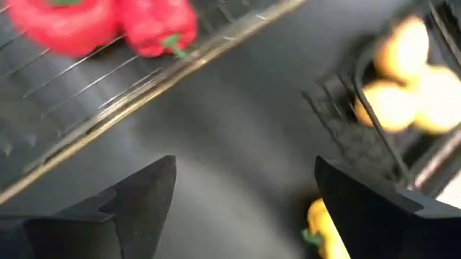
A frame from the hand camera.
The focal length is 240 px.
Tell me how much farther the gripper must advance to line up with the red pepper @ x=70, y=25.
around 99 millimeters
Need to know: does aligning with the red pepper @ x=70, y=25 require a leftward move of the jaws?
yes
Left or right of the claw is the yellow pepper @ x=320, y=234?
right
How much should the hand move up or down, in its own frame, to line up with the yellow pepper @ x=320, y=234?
166 millimeters down
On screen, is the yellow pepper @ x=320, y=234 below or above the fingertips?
below
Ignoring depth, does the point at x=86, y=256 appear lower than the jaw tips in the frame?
yes
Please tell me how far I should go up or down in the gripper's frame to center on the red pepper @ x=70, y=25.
68 millimeters up
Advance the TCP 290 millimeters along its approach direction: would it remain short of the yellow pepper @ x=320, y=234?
no
